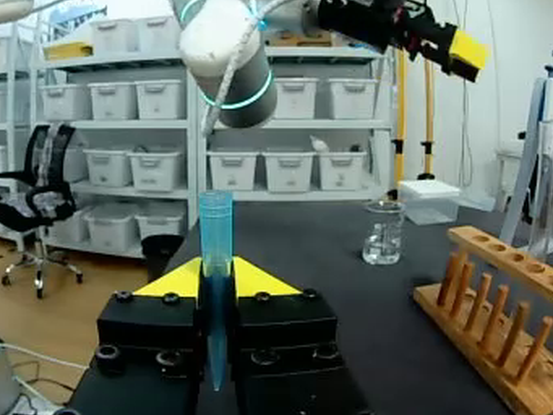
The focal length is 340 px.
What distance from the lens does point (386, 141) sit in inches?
91.29

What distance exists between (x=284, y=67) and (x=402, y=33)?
82.05 inches

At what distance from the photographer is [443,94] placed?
2.37 metres

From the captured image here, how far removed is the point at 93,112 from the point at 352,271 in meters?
1.96

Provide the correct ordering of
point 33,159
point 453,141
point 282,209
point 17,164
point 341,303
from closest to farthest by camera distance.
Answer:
1. point 341,303
2. point 282,209
3. point 33,159
4. point 17,164
5. point 453,141

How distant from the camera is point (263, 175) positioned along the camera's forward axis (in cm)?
207.3

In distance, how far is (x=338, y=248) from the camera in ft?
1.82

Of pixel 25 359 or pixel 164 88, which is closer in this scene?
pixel 25 359

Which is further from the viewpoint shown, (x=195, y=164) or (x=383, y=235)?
(x=195, y=164)

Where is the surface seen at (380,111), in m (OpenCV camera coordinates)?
(0.672, -0.579, 2.045)

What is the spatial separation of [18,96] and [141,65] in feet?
3.35

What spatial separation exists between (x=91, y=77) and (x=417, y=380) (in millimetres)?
2681

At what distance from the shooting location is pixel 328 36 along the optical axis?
194.5 cm

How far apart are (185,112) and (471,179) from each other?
2.30 m

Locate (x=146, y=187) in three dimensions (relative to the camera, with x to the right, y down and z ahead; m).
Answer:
(-0.762, -0.106, 1.923)

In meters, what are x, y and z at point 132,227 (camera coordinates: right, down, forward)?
(-0.905, 0.153, 2.047)

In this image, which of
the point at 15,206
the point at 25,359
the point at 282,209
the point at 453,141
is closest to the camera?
the point at 282,209

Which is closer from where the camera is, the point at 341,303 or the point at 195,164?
the point at 341,303

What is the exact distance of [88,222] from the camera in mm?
1958

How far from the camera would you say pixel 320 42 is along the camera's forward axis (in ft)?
6.38

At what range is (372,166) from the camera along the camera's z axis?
242.7 centimetres

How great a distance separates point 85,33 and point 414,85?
239.0 centimetres

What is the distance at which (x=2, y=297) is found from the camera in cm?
140.8
